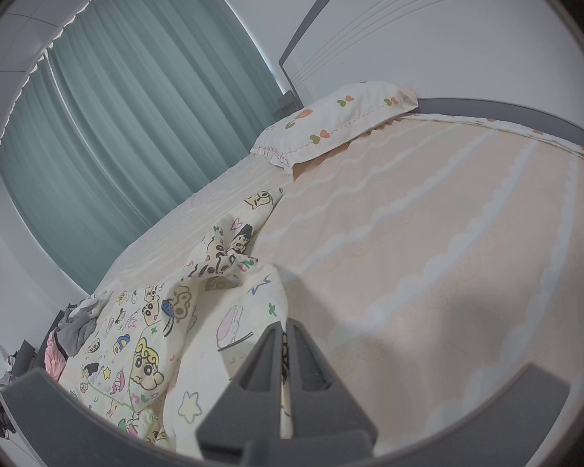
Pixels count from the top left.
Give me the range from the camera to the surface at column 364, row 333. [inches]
The surface at column 364, row 333 sits about 4.0in away.
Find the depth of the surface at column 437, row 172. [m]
Depth: 0.176m.
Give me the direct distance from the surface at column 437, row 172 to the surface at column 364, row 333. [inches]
Roughly 8.1in in a straight line.
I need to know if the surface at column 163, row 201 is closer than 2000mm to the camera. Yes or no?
Yes.
